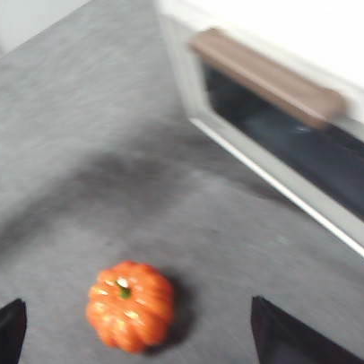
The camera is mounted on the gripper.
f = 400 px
Does the steamer at pixel 292,100 appear on the left or right relative to the tool tip?
right
Which direction along the image's vertical axis must the gripper shift to point at the steamer at pixel 292,100?
up
Camera distance of the steamer at pixel 292,100? Round it.
approximately 26 cm
